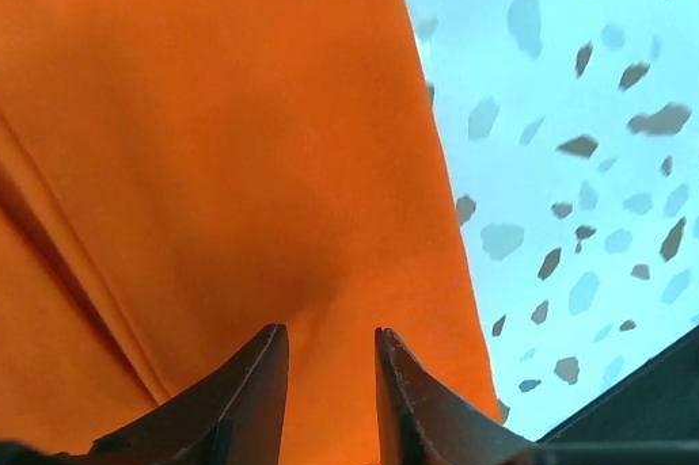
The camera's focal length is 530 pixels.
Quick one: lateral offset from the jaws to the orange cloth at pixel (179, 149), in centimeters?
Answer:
3.8 centimeters left.
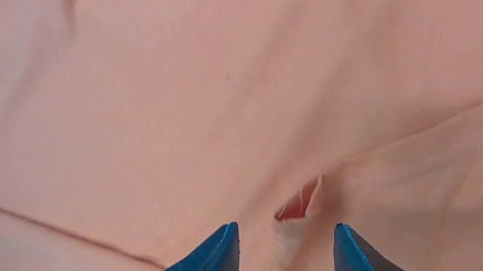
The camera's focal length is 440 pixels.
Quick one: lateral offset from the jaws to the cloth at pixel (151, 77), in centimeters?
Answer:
7.7 centimeters left.
